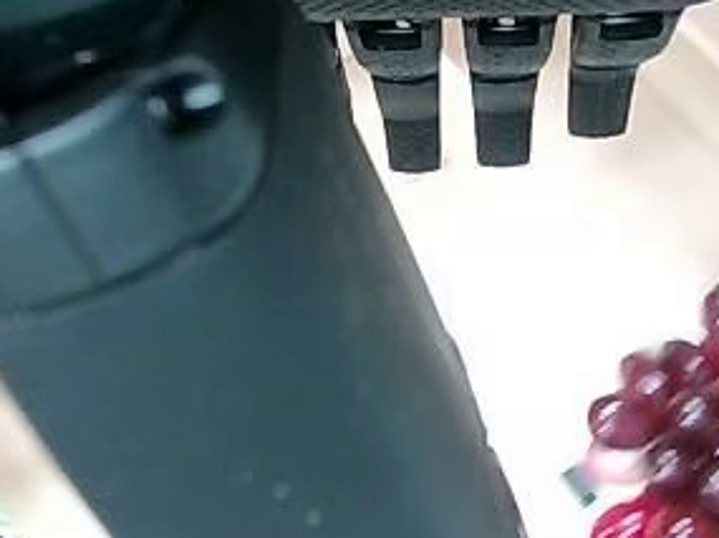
Operator: Point (296, 127) is how far from the camera, in cm? Number only.
Robot: 6.3
Operator: Which is the more distant of point (71, 357) and point (556, 155)?
Robot: point (556, 155)
Operator: Farther one, point (152, 407) or point (526, 145)?
Robot: point (526, 145)
Operator: What is the distance between point (526, 145) and point (296, 127), measured point to point, in cm? Number only.
Robot: 10.8
Operator: Give me the range from the camera to point (551, 253). Use cm. Number only.
Robot: 26.1
Operator: What's the length of the vector from point (152, 407) to point (551, 253), in cm? Number only.
Robot: 21.2
Operator: What is the true 3D distance from point (556, 155) to point (407, 359), in cm? Number only.
Robot: 19.8
